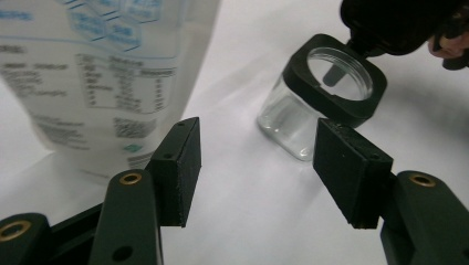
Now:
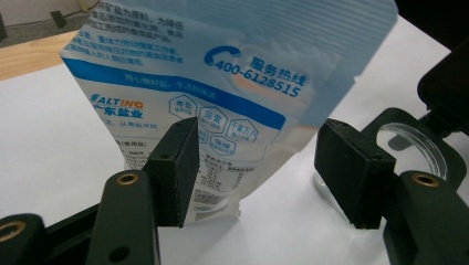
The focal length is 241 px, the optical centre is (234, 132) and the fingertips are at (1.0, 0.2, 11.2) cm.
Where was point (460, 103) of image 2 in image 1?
[376, 20]
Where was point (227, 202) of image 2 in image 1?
[158, 133]
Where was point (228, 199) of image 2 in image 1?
[158, 128]
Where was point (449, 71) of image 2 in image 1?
out of view
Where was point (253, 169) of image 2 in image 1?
[173, 71]
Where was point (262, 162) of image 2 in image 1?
[180, 59]
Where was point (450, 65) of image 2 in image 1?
out of view
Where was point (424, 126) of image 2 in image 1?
[349, 48]
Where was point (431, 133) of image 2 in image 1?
[356, 54]
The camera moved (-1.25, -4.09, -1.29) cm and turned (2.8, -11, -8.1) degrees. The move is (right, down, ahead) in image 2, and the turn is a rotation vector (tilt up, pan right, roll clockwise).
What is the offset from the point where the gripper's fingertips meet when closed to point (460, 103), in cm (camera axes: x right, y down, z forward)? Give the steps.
In image 1: (376, 20)
Lens distortion: small
Corrected for the turn = (376, 20) rotated by (-2.8, 11, 8.1) degrees = (460, 45)
Disparity in y = 45 - 103 = -58 px
Pixels from centre = 45 - 132 = -87 px
Depth = (focal length * move down - pixels from centre * move ahead) / disparity = (241 * (-4.09) - (-87) * (-1.29)) / (-58) = (-985.69 - 112.23) / (-58) = -1097.92 / (-58) = 18.9 cm
Right of the camera ~ 17.9 cm
Down from the camera ~ -2.3 cm
From the fingertips = (right, down, depth) - fingertips = (17.9, -2.3, 18.9) - (1.0, 0.2, 11.2) = (16.9, -2.5, 7.7) cm
Would the fingertips close on that exact spot? no
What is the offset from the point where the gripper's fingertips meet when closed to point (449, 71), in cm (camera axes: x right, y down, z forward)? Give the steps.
In image 1: out of view, so can't triangulate
Estimated depth ~ 18.5 cm
Right of the camera ~ 16.7 cm
Down from the camera ~ -4.8 cm
From the fingertips = (right, down, depth) - fingertips = (16.7, -4.8, 18.5) - (1.0, 0.2, 11.2) = (15.7, -5.0, 7.3) cm
Would the fingertips close on that exact spot? no
